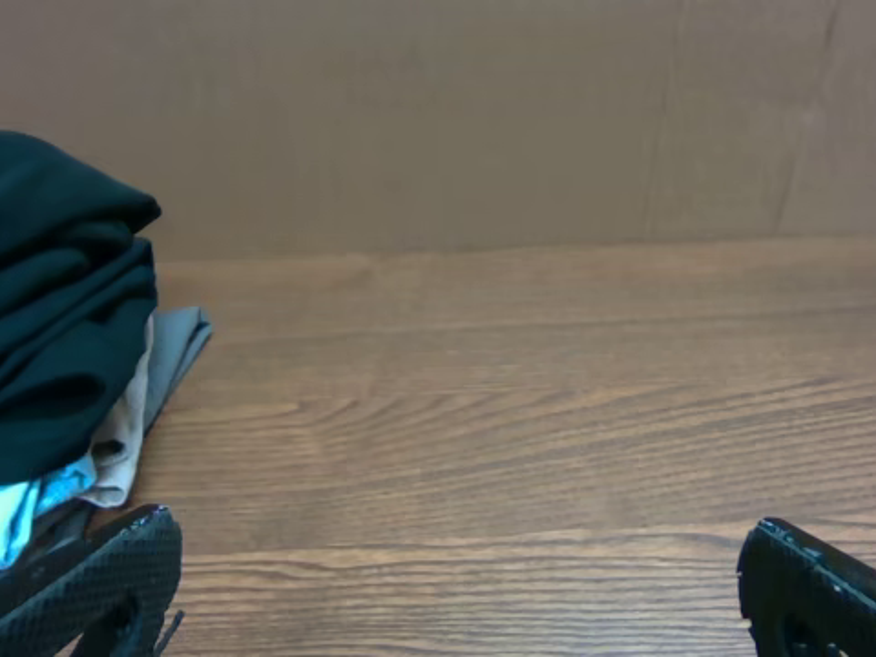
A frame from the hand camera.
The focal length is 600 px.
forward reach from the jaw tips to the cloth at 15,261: 214mm
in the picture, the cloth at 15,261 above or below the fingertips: Above
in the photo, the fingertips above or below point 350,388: Below
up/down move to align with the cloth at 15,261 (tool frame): Down 28mm
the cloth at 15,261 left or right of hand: Left
